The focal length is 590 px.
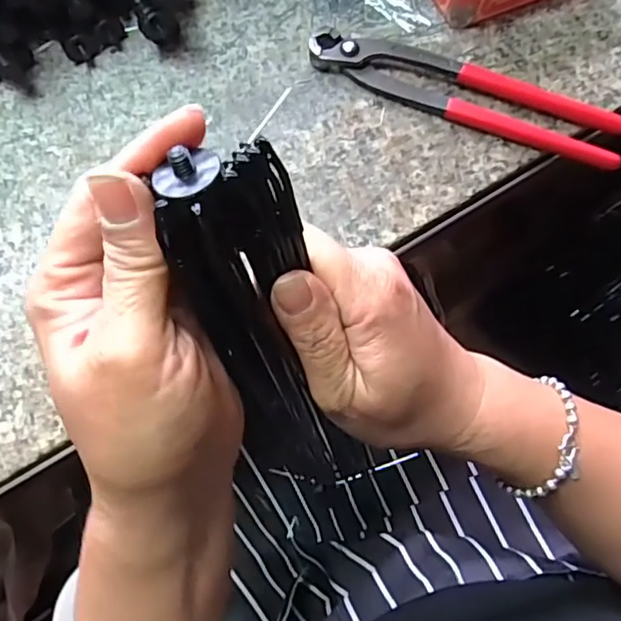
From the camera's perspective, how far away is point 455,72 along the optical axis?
0.355 meters

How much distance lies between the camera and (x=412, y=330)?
218mm

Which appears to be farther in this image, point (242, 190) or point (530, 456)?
point (530, 456)

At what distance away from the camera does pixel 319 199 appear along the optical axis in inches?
13.82

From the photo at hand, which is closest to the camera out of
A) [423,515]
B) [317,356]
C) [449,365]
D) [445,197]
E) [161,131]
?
[161,131]

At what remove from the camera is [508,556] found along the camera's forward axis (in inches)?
15.70

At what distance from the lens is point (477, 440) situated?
0.812 feet

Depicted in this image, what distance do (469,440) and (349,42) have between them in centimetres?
24.6

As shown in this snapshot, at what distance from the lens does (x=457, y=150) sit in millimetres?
355

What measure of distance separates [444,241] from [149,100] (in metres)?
0.768

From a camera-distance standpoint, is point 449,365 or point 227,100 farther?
point 227,100

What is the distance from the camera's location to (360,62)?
35.5 cm

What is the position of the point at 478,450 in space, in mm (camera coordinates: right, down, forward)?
(69, 57, 249)

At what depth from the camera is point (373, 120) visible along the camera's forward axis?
0.361 meters

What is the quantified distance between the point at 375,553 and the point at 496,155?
11.22 inches

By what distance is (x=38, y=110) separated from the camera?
0.366 metres

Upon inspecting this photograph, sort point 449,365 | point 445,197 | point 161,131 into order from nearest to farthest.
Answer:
point 161,131 → point 449,365 → point 445,197

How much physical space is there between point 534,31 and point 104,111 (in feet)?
0.917

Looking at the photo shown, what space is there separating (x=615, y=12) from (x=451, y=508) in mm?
356

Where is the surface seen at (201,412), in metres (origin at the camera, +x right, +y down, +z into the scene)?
(-0.032, 0.030, 0.180)

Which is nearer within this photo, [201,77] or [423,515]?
[201,77]

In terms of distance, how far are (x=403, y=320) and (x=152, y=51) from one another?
27.1 centimetres

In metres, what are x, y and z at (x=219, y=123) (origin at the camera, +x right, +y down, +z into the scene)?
(-0.056, -0.116, 0.363)
